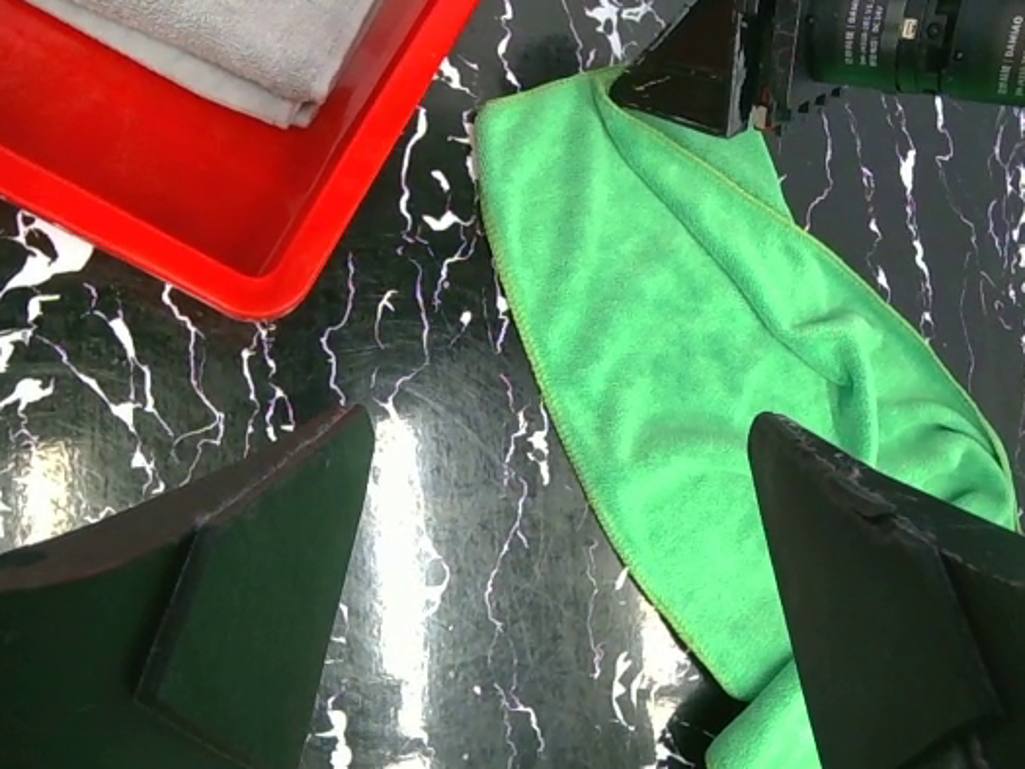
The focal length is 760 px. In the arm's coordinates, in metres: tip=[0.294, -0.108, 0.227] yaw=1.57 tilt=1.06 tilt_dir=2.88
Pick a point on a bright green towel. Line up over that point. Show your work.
Bright green towel: at (680, 313)
Going straight down, the gripper lands at: (363, 434)
Gap right in the image ≈ 0.164 m
Gap up in the image ≈ 0.067 m
Image right, in the arm's axes = (cos(yaw), sin(yaw)) = (cos(1.57), sin(1.57)) = (0.001, 1.000)
Image up, in the arm's axes = (-sin(yaw), cos(yaw)) = (-1.000, 0.001)
Move = gap right · image right + gap up · image up = 0.164 · (0.001, 1.000) + 0.067 · (-1.000, 0.001) = (-0.067, 0.164) m
Goal = tip + move = (0.294, -0.108) + (-0.067, 0.164) = (0.227, 0.056) m
Length of the move = √((-0.067)² + 0.164²) = 0.177 m
Lined up before the move (within 0.02 m)? 0.177 ≥ 0.02, so no
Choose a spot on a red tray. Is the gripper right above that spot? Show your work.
Red tray: at (235, 205)
Going straight down, the gripper lands at: (363, 434)
Gap right in the image ≈ -0.060 m
Gap up in the image ≈ 0.096 m
Image right, in the arm's axes = (cos(yaw), sin(yaw)) = (cos(1.57), sin(1.57)) = (0.001, 1.000)
Image up, in the arm's axes = (-sin(yaw), cos(yaw)) = (-1.000, 0.001)
Move = gap right · image right + gap up · image up = -0.060 · (0.001, 1.000) + 0.096 · (-1.000, 0.001) = (-0.096, -0.060) m
Goal = tip + move = (0.294, -0.108) + (-0.096, -0.060) = (0.198, -0.168) m
Length of the move = √((-0.096)² + (-0.060)²) = 0.113 m
Lined up (within 0.02 m)? 0.113 ≥ 0.02, so no
